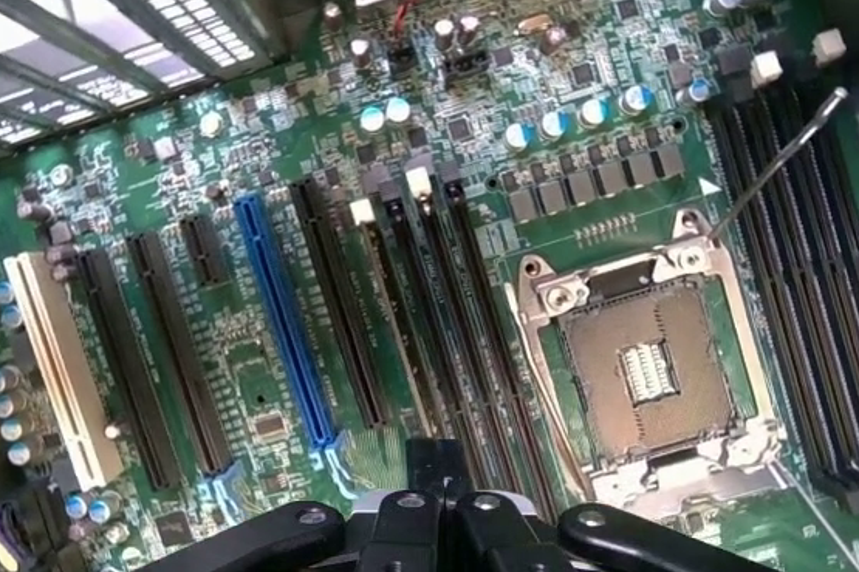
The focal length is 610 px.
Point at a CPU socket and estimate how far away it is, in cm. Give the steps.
Position in the image: (647, 365)
Edges: (616, 260), (685, 500)
Span in the image = sqrt((685 - 616)^2 + (500 - 260)^2) = 250 px
Actual span ≈ 8.5 cm
Depth = focal length * actual span / span in the image = 610 * 8.5 / 250 = 20.7 cm
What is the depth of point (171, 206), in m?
0.22
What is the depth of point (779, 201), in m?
0.20
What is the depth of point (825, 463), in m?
0.21
